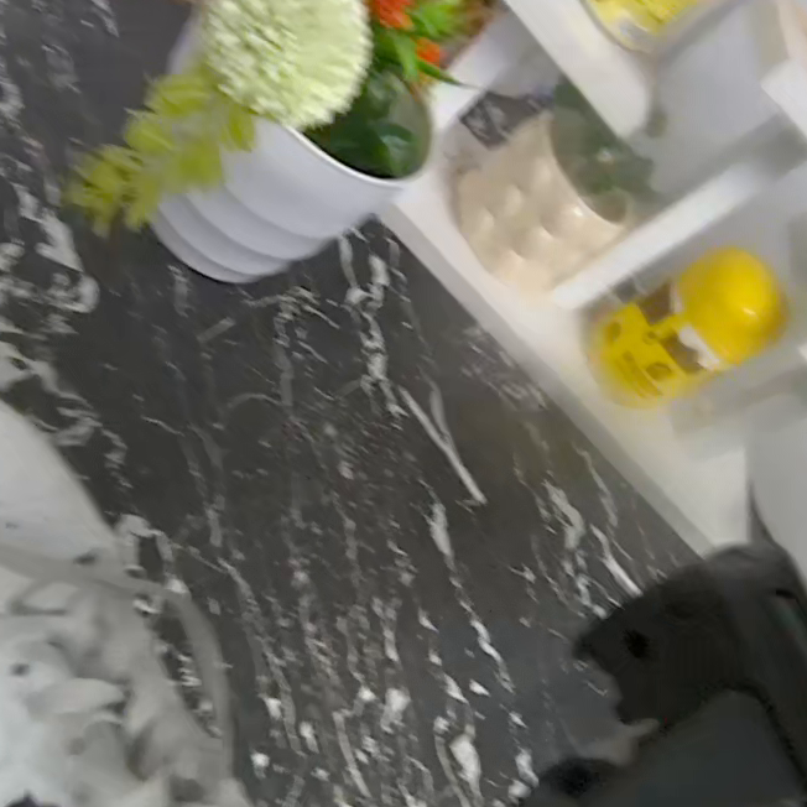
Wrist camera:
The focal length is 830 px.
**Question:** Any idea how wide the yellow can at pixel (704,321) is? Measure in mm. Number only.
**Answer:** 67

